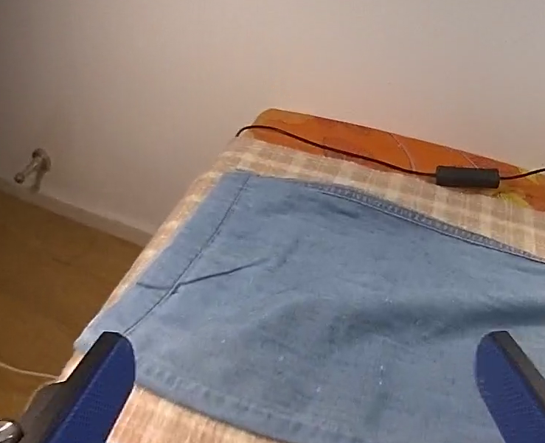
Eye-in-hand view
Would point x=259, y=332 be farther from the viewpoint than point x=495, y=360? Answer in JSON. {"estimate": true}
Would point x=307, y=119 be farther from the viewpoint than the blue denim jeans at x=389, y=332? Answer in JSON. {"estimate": true}
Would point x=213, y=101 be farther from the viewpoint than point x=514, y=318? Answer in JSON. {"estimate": true}
